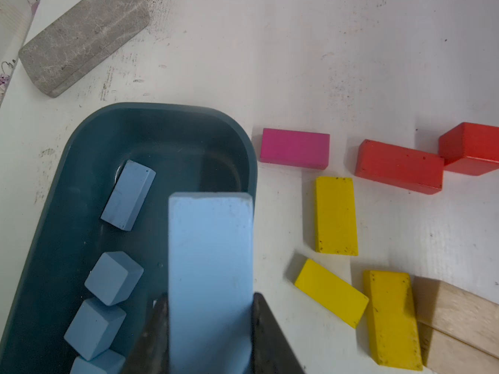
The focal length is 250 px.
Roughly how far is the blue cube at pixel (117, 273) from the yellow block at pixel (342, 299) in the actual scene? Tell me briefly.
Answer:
roughly 0.181 m
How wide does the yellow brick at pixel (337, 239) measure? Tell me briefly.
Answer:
I'd estimate 0.031 m.
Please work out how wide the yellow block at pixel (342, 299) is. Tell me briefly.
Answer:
Roughly 0.024 m.
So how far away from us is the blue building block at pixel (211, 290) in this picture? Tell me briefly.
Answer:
That's 0.082 m.
